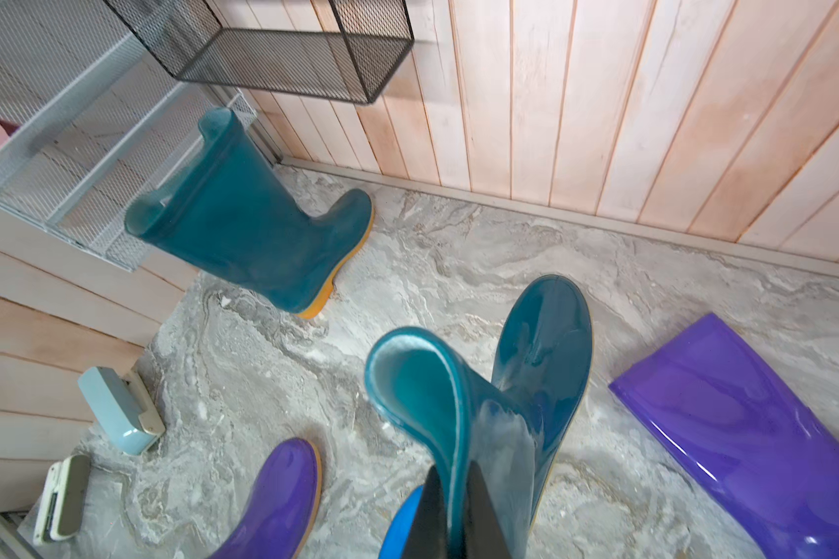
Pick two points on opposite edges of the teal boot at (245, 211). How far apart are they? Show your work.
Real size ≈ 23.6 cm
Endpoints: (179, 171), (339, 268)
Size in the image = √((339 - 179)² + (268 - 171)²) = 187 px
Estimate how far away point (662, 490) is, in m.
0.37
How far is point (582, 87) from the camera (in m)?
0.40
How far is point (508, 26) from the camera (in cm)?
38.0
